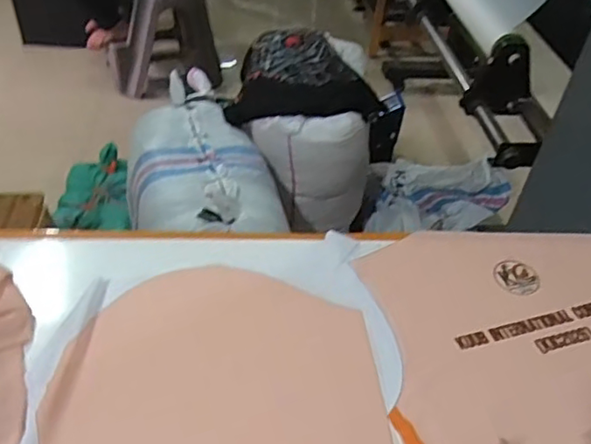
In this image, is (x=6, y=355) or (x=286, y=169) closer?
(x=6, y=355)

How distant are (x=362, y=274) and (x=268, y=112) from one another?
70.0 centimetres

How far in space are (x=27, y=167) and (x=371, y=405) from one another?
1.920 meters

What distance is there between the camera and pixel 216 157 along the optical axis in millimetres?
1311

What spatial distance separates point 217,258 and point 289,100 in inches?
27.03

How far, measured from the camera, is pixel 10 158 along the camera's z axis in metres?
2.241

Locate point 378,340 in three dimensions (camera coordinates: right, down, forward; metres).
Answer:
(0.110, 0.158, 0.787)

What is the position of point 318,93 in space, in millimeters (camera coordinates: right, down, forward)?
(58, -322, 1482)

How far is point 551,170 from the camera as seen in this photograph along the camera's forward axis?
1260 millimetres

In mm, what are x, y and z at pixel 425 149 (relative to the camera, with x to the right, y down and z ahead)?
(573, -319, 2603)

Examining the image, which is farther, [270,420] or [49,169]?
[49,169]

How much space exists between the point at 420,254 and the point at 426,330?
0.426 feet

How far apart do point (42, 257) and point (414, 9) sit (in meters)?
1.962

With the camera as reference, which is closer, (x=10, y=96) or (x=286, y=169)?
(x=286, y=169)

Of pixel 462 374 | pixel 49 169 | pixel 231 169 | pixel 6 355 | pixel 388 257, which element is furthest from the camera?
pixel 49 169

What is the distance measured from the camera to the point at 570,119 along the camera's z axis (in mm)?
1193

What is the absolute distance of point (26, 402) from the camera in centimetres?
67.3

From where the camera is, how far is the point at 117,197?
1733 mm

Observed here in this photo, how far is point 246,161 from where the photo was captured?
51.60 inches

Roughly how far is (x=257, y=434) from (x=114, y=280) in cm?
29.5

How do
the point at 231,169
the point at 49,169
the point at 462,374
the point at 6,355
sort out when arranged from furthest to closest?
the point at 49,169
the point at 231,169
the point at 462,374
the point at 6,355

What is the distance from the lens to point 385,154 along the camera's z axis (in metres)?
2.282

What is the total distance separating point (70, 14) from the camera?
2.513 metres
